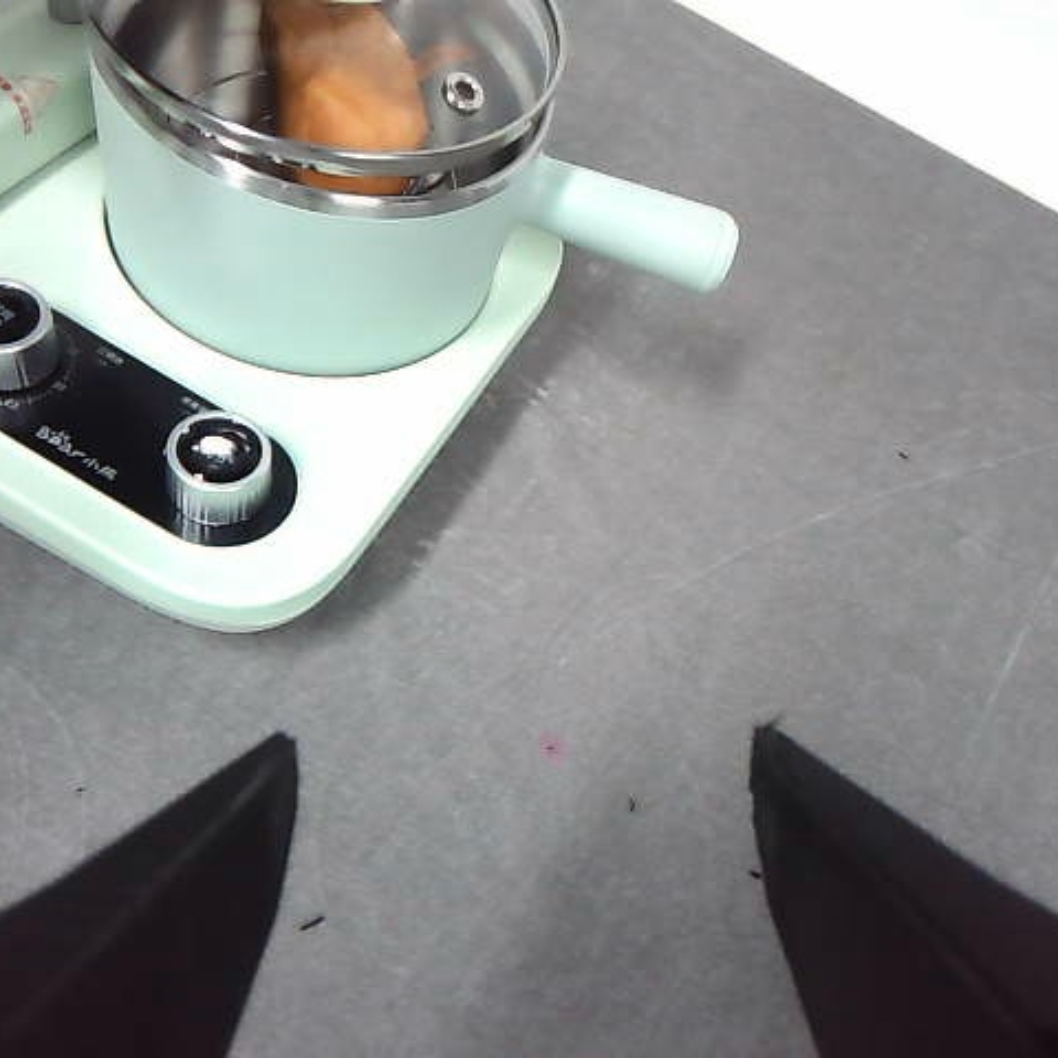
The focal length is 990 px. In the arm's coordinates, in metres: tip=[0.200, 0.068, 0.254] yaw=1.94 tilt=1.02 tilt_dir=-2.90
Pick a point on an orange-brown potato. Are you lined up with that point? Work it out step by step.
Orange-brown potato: pixel (353, 80)
Going straight down, the gripper lands: below the picture
Offset right in the picture ≈ -0.044 m
Offset up in the picture ≈ 0.273 m
Picture right, in the arm's axes = (cos(yaw), sin(yaw)) = (cos(1.94), sin(1.94)) = (-0.361, 0.933)
Picture up, in the arm's axes = (-sin(yaw), cos(yaw)) = (-0.933, -0.361)
Move = offset right × picture right + offset up × picture up = -0.044 × (-0.361, 0.933) + 0.273 × (-0.933, -0.361) = (-0.239, -0.140) m
Target = tip + move = (0.200, 0.068) + (-0.239, -0.140) = (-0.039, -0.072) m
Length of the move = √((-0.239)² + (-0.140)²) = 0.277 m
Lined up (within 0.02 m)? 0.277 ≥ 0.02, so no
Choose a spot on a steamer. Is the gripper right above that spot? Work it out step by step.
Steamer: pixel (307, 245)
Going straight down, the gripper lands: below the picture
Offset right in the picture ≈ -0.050 m
Offset up in the picture ≈ 0.210 m
Picture right, in the arm's axes = (cos(yaw), sin(yaw)) = (cos(1.94), sin(1.94)) = (-0.361, 0.933)
Picture up, in the arm's axes = (-sin(yaw), cos(yaw)) = (-0.933, -0.361)
Move = offset right × picture right + offset up × picture up = -0.050 × (-0.361, 0.933) + 0.210 × (-0.933, -0.361) = (-0.178, -0.122) m
Target = tip + move = (0.200, 0.068) + (-0.178, -0.122) = (0.022, -0.054) m
Length of the move = √((-0.178)² + (-0.122)²) = 0.216 m
Lined up (within 0.02 m)? 0.216 ≥ 0.02, so no
